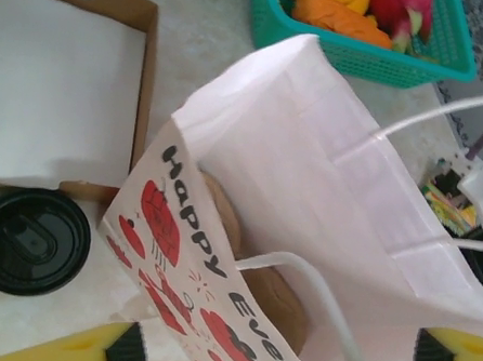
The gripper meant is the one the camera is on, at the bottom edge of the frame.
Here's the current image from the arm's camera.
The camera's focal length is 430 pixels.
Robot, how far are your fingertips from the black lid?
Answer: 339 mm.
